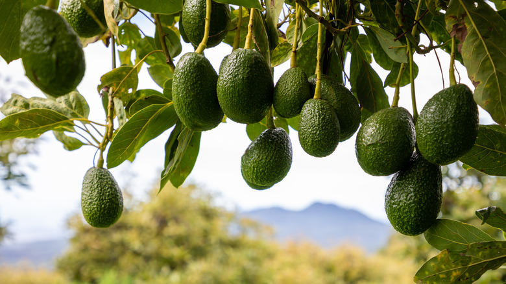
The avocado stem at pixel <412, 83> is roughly 0.6 centimetres across.
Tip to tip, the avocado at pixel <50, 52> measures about 8.9 centimetres.
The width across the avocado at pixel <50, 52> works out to 5.8 centimetres.
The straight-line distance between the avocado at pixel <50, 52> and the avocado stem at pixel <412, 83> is 44.4 centimetres.
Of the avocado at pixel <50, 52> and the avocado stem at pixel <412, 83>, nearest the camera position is the avocado.
